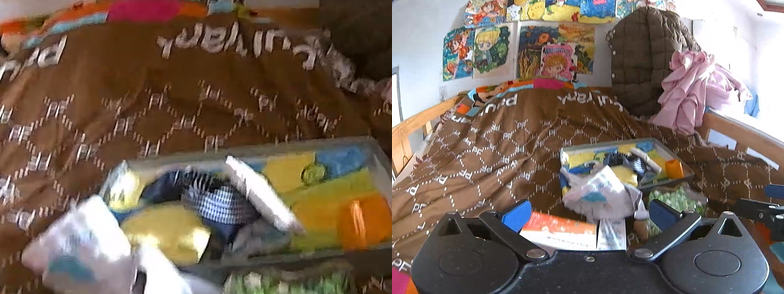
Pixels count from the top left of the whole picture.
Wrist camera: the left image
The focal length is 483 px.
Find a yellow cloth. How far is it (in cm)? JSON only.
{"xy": [169, 231], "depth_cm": 42.3}
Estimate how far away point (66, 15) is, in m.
0.940
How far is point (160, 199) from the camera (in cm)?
45.3
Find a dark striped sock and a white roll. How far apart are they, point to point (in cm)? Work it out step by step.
Dark striped sock: at (221, 199), depth ≈ 42.8 cm
White roll: at (260, 189), depth ≈ 43.7 cm
Offset in the image plane ≈ 3.6 cm
Depth offset = 43.7 - 42.8 = 0.9 cm
Distance = √(offset in the image plane² + depth offset²) = √(3.6² + 0.9²) = 3.7 cm
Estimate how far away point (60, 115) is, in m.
0.746
